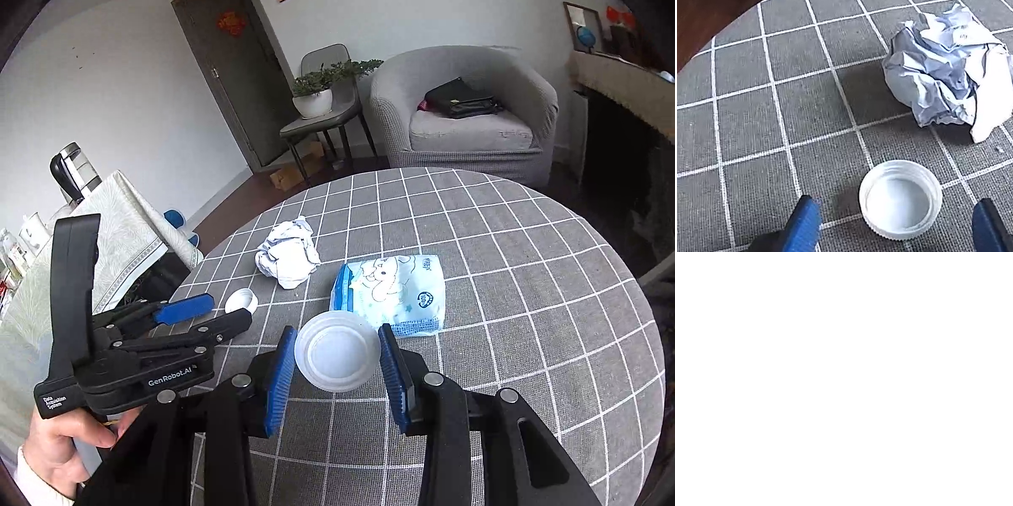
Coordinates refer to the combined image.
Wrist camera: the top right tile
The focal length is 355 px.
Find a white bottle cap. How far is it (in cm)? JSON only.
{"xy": [899, 207], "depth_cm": 13.6}
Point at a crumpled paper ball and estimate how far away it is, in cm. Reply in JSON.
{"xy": [950, 72], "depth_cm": 14.4}
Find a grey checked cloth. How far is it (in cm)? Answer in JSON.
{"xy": [721, 136], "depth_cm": 15.4}
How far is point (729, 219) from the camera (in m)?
0.13
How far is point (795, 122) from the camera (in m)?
0.16
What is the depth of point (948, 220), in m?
0.14
